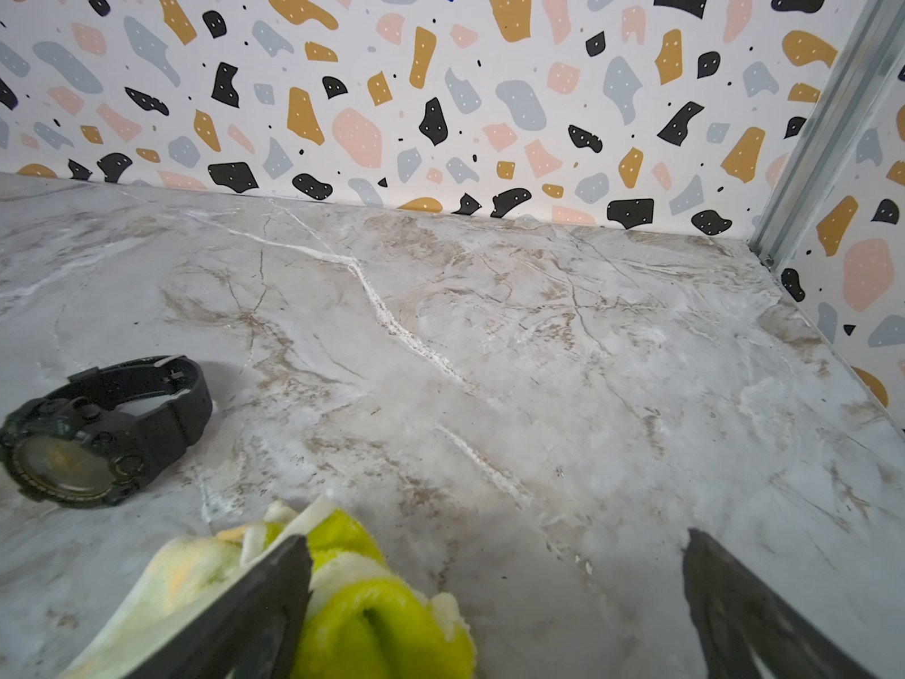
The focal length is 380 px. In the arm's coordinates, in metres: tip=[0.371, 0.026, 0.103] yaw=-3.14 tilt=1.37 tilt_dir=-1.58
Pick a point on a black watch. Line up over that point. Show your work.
Black watch: at (79, 454)
Where the gripper would land: (487, 665)
Gap right in the image: about -0.182 m
Gap up in the image: about 0.055 m
Image right, in the arm's axes = (cos(yaw), sin(yaw)) = (cos(-3.14), sin(-3.14)) = (-1.000, -0.002)
Image up, in the arm's axes = (-sin(yaw), cos(yaw)) = (0.002, -1.000)
Move = gap right * image right + gap up * image up = -0.182 * (-1.000, -0.002) + 0.055 * (0.002, -1.000) = (0.182, -0.055) m
Target = tip + move = (0.371, 0.026) + (0.182, -0.055) = (0.553, -0.029) m
Length of the move = sqrt(0.182^2 + (-0.055)^2) = 0.190 m
Lined up before moving (within 0.02 m)? 0.190 >= 0.02, so no
